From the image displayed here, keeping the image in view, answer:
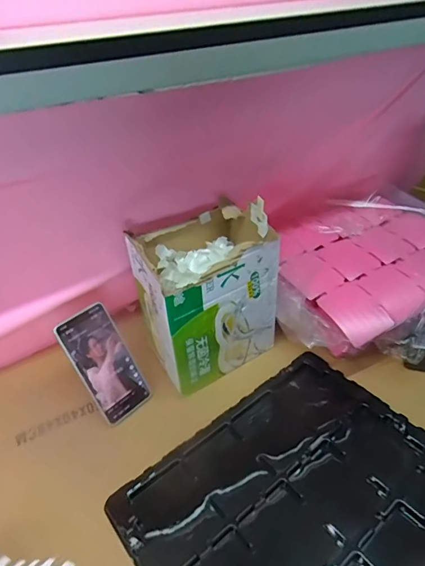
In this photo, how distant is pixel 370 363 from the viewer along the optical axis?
0.655 metres

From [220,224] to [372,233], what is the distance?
329mm

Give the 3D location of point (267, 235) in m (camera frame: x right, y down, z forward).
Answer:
(0.079, -0.069, 0.591)

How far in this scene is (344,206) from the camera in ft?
2.725

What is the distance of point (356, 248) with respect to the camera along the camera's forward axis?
0.744 metres

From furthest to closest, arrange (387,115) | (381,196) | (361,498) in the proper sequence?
(387,115)
(381,196)
(361,498)

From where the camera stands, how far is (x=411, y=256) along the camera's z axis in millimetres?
722

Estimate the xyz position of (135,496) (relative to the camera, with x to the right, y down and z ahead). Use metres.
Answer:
(-0.095, 0.264, 0.503)

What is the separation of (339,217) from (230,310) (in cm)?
35.6

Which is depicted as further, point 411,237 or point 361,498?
point 411,237

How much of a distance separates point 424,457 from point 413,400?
0.142 metres

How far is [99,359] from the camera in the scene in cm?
58.6

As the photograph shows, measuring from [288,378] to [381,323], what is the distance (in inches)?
6.34

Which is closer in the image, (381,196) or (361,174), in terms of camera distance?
(381,196)

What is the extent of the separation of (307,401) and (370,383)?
0.426 ft

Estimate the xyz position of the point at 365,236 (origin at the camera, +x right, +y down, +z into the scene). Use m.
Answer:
(0.293, -0.090, 0.784)

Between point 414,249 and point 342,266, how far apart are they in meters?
0.157

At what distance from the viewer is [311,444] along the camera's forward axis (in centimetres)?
54.1

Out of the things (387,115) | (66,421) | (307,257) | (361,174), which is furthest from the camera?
(361,174)

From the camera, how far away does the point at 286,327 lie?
0.680m

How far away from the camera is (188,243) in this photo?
2.217ft

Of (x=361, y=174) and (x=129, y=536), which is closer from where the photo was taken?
(x=129, y=536)

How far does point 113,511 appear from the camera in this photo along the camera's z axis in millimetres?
485
